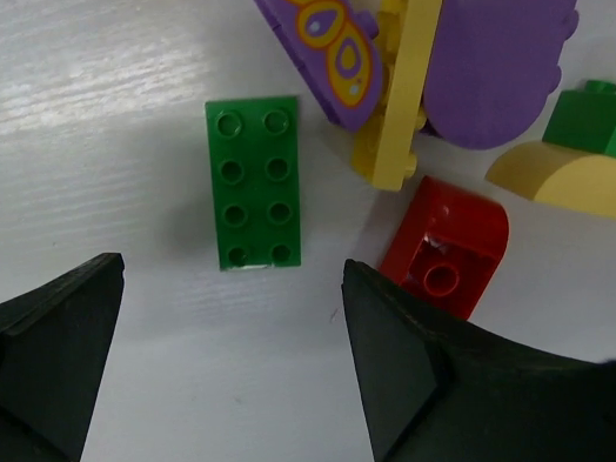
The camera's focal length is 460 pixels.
[request] To the gripper's fingertips, which is closer: the purple rounded brick @ x=501, y=37 or the small red round-cornered brick @ x=444, y=248?
[reply] The small red round-cornered brick.
[request] In the image, should the small green block @ x=591, y=119 move up or down to reach the small red round-cornered brick @ x=444, y=248?
[reply] Down.
[request] I need the long yellow brick @ x=407, y=72 at the flat green eight-stud plastic brick @ x=252, y=182. Do I move it left or right in the picture?
[reply] Left.
